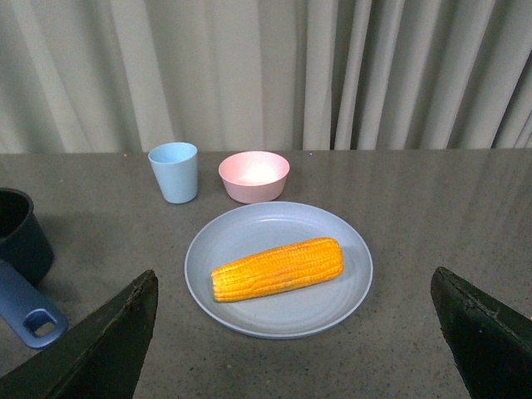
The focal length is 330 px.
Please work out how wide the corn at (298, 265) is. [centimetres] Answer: Somewhere near 5.0 centimetres.
